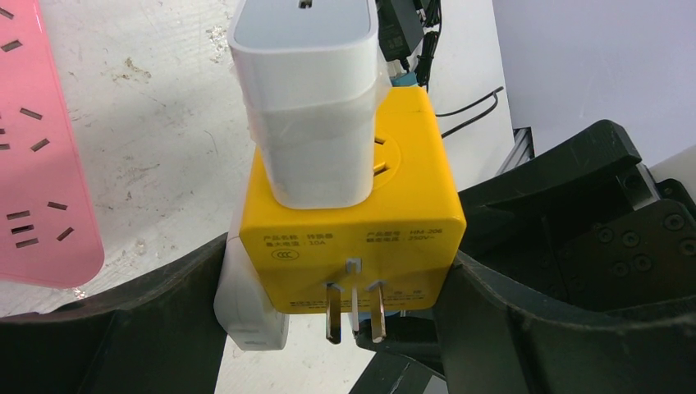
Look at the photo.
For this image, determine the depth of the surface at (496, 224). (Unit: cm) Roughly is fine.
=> 17
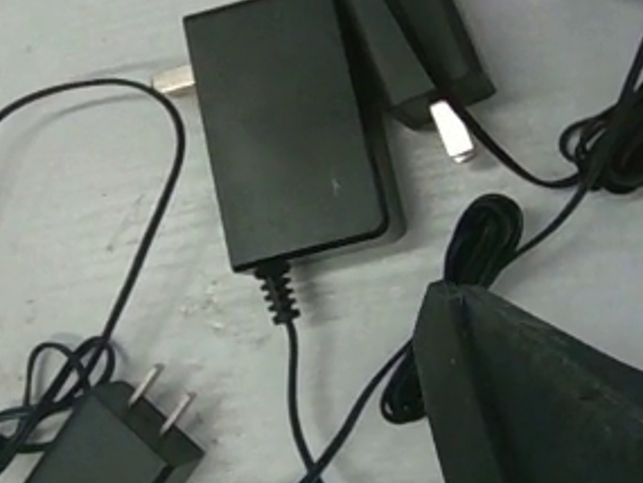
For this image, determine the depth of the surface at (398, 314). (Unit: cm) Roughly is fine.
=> 28
